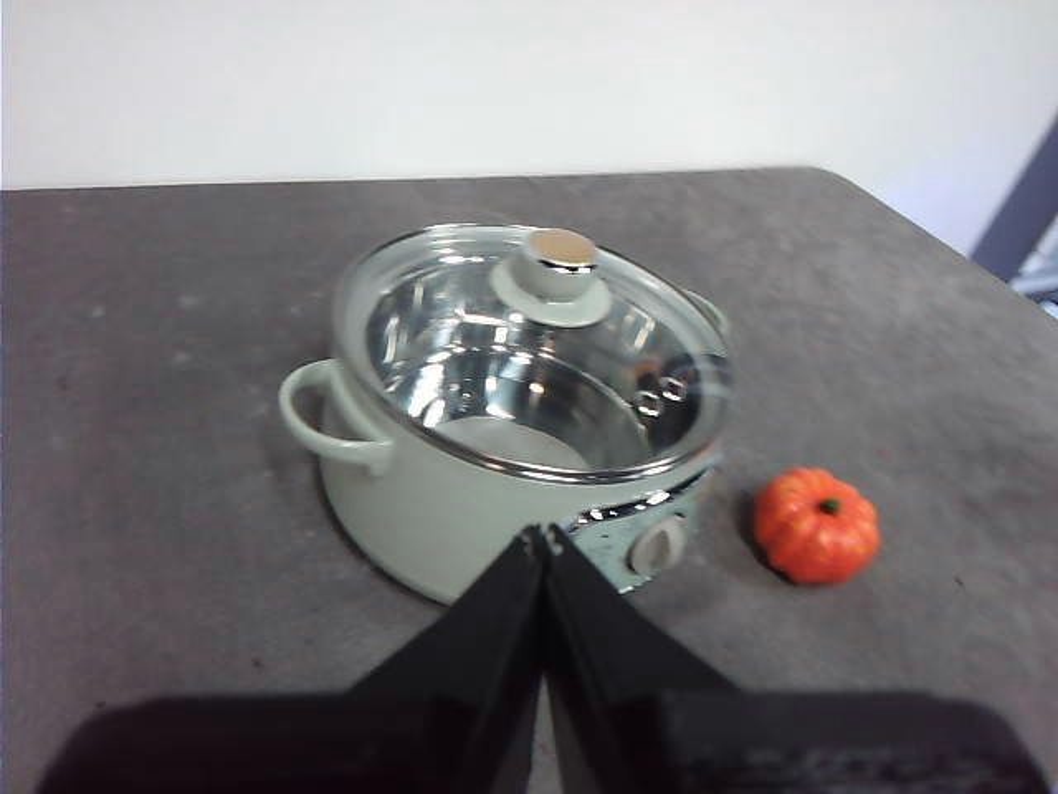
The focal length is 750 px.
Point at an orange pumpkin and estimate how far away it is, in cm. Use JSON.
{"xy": [817, 528], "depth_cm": 48.9}
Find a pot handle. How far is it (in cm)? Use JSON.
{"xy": [372, 454], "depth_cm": 37.2}
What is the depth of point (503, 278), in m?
0.420
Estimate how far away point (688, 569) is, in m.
0.507
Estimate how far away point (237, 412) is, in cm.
53.4
